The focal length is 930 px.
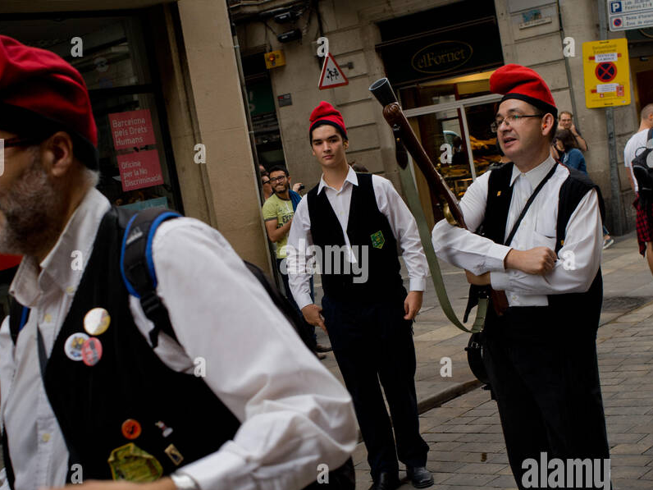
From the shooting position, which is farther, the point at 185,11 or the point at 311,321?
the point at 185,11

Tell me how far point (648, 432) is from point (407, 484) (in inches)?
61.8

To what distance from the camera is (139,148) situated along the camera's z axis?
33.2 feet

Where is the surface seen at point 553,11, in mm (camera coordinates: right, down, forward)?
(4045, -4143, 16911)

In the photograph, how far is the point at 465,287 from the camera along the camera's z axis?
43.6ft

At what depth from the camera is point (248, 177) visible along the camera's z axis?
10.6m

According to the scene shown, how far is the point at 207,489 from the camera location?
1472 mm

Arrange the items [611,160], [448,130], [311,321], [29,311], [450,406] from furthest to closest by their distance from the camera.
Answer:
[448,130], [611,160], [450,406], [311,321], [29,311]

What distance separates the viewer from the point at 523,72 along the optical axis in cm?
392

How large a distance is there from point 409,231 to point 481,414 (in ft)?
6.69

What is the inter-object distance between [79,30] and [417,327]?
16.5 feet

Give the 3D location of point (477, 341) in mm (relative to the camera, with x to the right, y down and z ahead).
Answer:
(677, 434, 4151)

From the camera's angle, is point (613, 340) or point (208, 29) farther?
point (208, 29)

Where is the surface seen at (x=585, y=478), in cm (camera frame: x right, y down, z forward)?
(100, 90, 355)

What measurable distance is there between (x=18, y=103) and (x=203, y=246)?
0.50 metres

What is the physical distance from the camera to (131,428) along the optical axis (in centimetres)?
168

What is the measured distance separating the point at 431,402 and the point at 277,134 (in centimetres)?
1396

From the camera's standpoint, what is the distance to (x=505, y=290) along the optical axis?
383 centimetres

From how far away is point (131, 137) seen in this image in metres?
10.1

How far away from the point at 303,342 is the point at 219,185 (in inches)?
340

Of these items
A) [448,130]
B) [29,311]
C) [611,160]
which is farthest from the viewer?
[448,130]

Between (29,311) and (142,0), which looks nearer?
(29,311)

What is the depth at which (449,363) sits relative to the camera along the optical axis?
867cm
